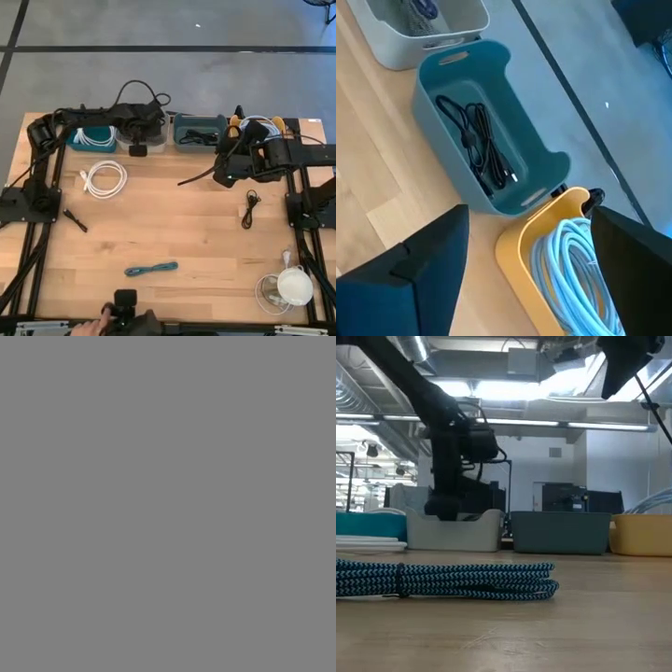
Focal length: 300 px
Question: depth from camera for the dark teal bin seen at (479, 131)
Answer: The camera is 16.3 in from the dark teal bin seen at (479, 131).

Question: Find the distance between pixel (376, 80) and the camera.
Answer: Pixel (376, 80) sits about 14.6 in away.

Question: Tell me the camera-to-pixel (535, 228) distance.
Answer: Roughly 16.9 in.

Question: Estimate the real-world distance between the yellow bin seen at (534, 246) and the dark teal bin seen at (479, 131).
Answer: Approximately 6.7 in.

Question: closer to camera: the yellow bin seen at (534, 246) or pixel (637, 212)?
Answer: Should be the yellow bin seen at (534, 246).

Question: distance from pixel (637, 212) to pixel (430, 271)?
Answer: It comes to 81.7 in.

